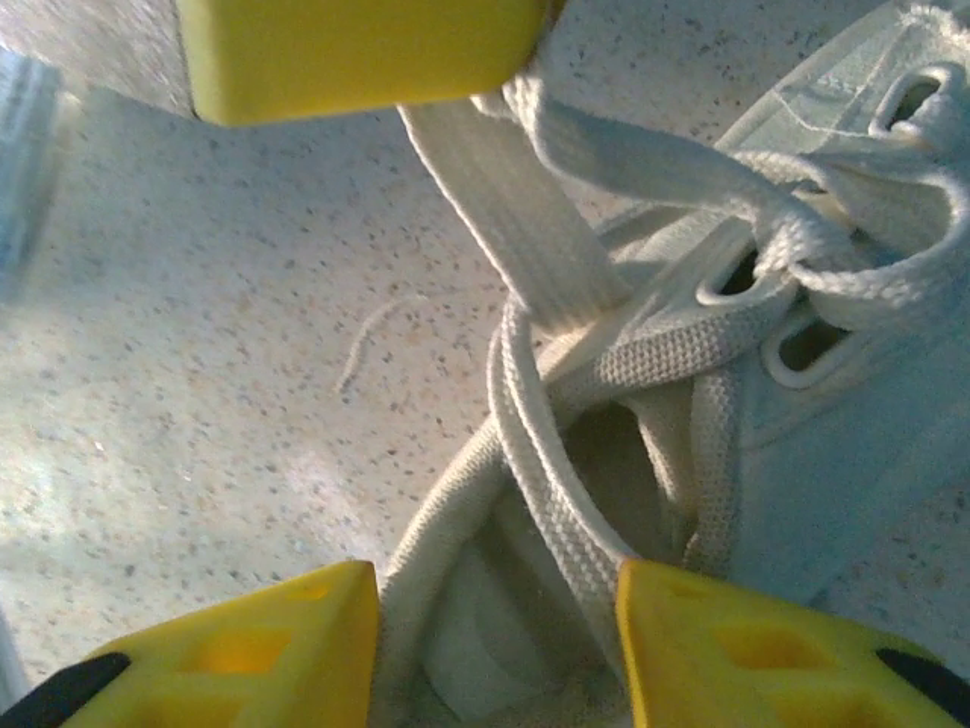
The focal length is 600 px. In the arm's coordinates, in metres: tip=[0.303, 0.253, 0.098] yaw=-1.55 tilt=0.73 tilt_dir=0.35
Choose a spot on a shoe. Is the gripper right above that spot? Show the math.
Shoe: pixel (743, 398)
Spot straight below the gripper: (578, 549)
Offset right in the image ≈ 0.040 m
Offset up in the image ≈ 0.029 m
Image right, in the arm's axes = (cos(yaw), sin(yaw)) = (cos(-1.55), sin(-1.55)) = (0.021, -1.000)
Image up, in the arm's axes = (-sin(yaw), cos(yaw)) = (1.000, 0.021)
Move = offset right · image right + offset up · image up = 0.040 · (0.021, -1.000) + 0.029 · (1.000, 0.021) = (0.030, -0.039) m
New position = tip + move = (0.303, 0.253) + (0.030, -0.039) = (0.333, 0.214) m
Distance to move = √(0.030² + (-0.039)²) = 0.049 m
Lined up (within 0.02 m)? 0.049 ≥ 0.02, so no
